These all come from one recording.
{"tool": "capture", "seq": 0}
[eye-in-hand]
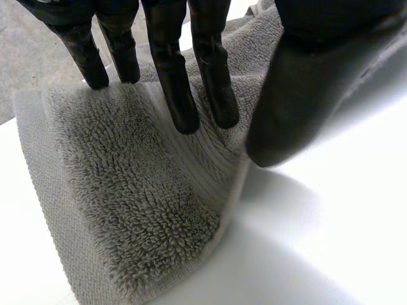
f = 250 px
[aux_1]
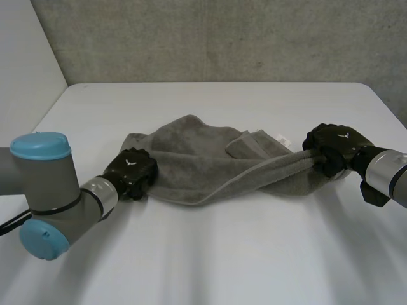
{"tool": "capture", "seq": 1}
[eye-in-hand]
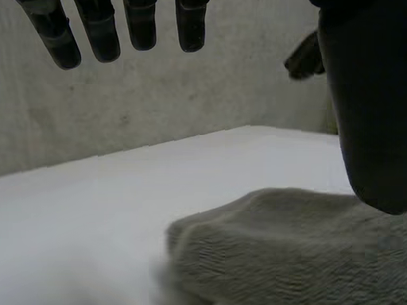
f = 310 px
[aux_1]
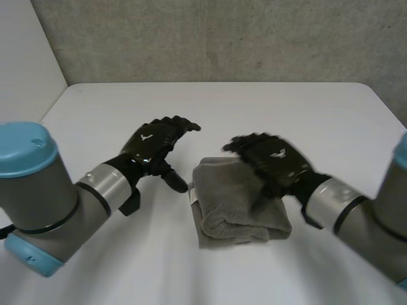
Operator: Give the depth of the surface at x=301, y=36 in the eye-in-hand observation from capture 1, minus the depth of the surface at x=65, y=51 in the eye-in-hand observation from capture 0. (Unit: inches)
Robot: 22.3 inches
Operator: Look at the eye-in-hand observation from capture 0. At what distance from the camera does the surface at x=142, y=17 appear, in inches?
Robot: 24.6 inches
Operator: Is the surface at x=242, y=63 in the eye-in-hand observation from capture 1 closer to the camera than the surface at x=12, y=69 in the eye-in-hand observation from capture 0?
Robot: No
